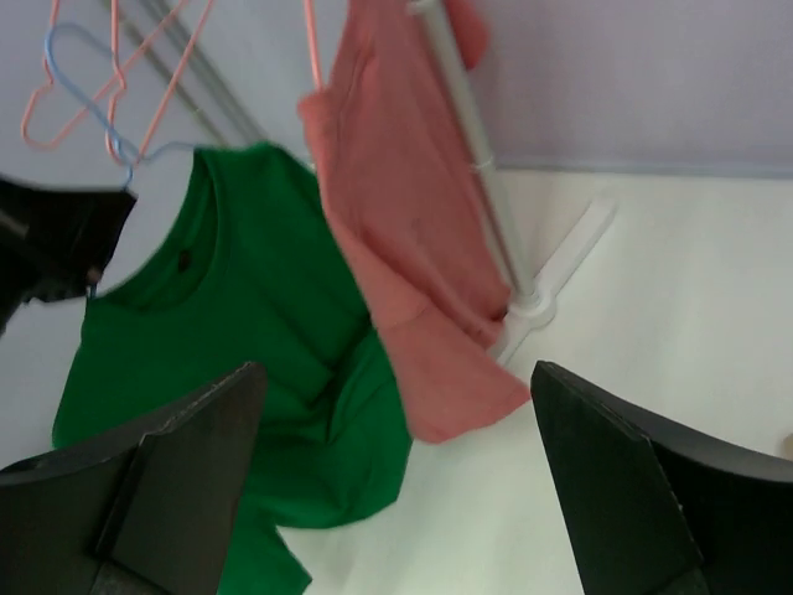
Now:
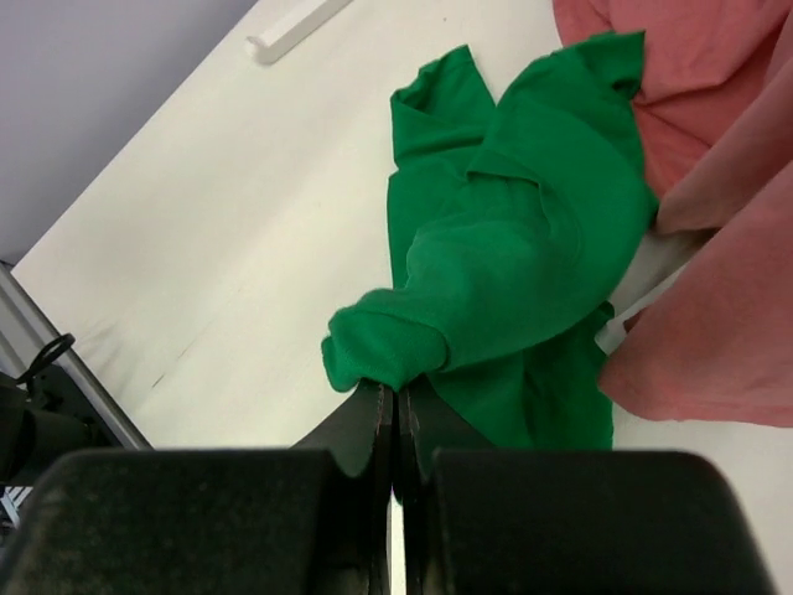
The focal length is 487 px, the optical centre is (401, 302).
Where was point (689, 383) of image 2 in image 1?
[422, 415]
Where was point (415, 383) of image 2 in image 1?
on the gripper
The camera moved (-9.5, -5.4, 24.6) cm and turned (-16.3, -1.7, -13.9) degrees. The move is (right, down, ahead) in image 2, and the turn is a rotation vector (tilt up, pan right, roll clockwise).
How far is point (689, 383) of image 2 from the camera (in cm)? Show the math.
Same point in image 1: (422, 415)
Lens distortion: small
Without the rotation = (422, 415) rotated by (16.3, 1.7, 13.9) degrees = (425, 279)
Disparity in x = 425 - 689 = -264 px
Pixels from centre = 425 - 401 = 24 px
Depth = (focal length · move right - pixels from centre · move ahead) / disparity = (487 · (-9.5) - 24 · 24.6) / (-264) = (-4626.5 - 590.4) / (-264) = -5216.9 / (-264) = 19.8 cm
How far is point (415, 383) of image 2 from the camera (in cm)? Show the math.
Same point in image 1: it moves with the camera, so can't triangulate
Depth by eye ≈ 11.8 cm
